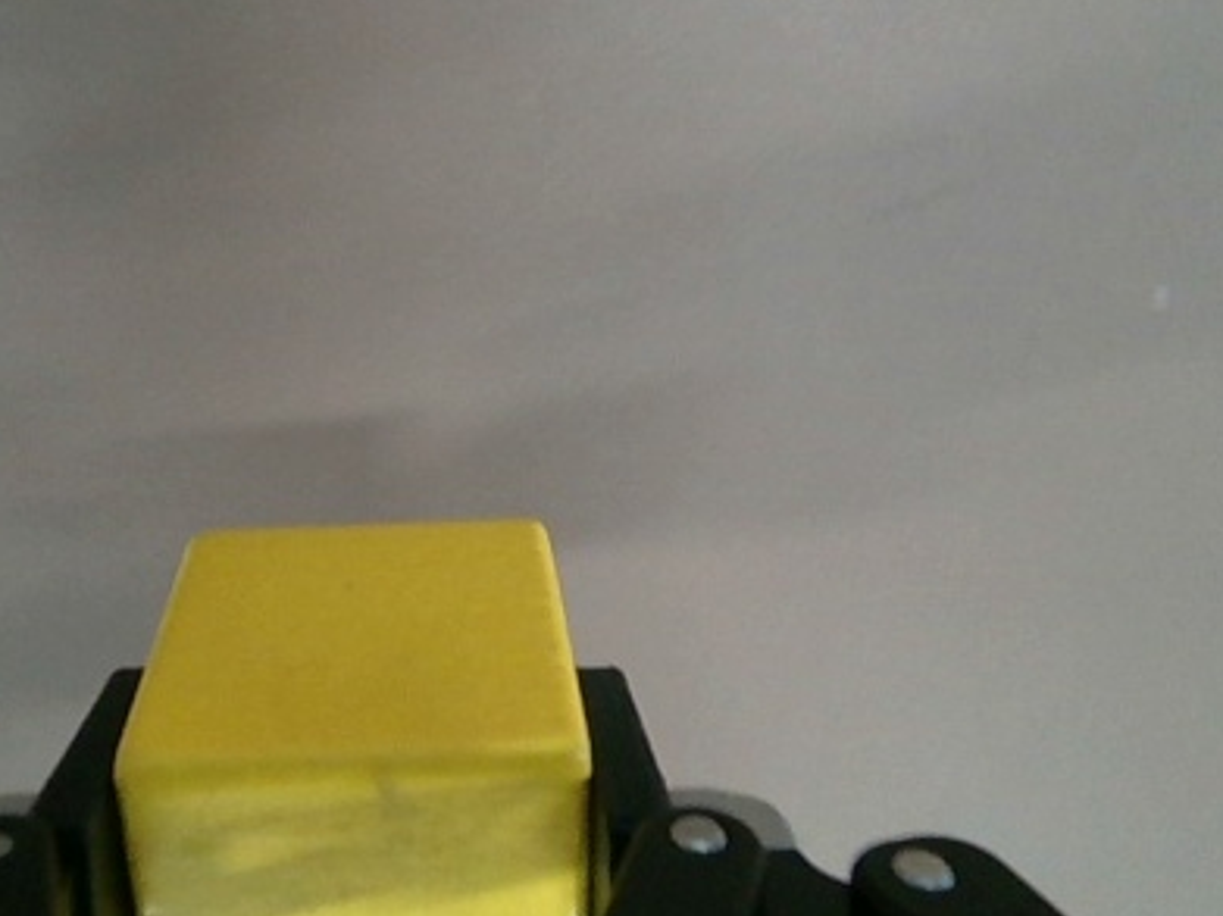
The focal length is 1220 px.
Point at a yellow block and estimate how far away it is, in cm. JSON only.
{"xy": [355, 748], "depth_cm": 12.8}
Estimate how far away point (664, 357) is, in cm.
21.5
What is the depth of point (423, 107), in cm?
19.6
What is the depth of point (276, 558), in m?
0.161
